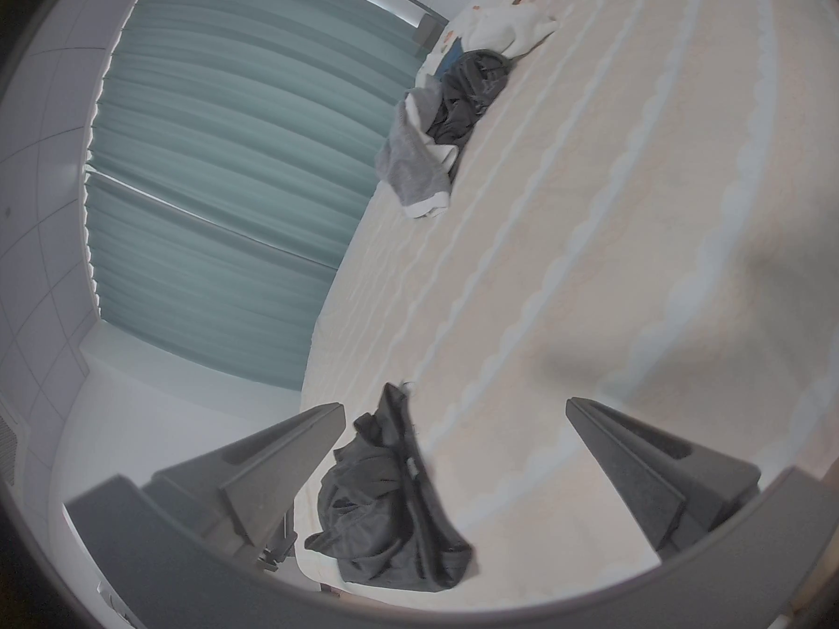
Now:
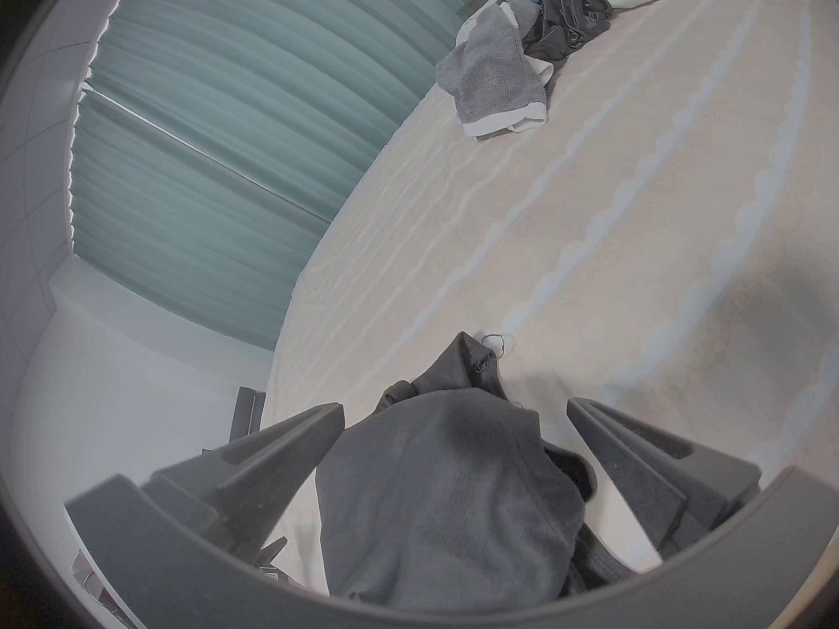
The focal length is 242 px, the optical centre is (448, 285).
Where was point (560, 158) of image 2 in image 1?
[447, 248]
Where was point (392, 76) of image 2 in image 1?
[368, 128]
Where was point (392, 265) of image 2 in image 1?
[369, 325]
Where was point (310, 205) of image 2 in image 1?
[317, 257]
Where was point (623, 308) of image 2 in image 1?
[455, 371]
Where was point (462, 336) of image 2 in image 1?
[387, 385]
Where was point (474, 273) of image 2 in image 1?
[403, 339]
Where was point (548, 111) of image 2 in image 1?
[450, 196]
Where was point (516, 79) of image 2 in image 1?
[425, 172]
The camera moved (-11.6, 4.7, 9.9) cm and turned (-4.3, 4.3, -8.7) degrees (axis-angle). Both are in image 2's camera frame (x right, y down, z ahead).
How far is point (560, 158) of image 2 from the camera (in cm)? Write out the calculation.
Same point in image 1: (447, 248)
Lens distortion: too large to triangulate
Depth by eye ~ 19.3 cm
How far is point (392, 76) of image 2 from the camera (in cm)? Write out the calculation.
Same point in image 1: (368, 128)
Lens distortion: too large to triangulate
Depth by eye ~ 110.3 cm
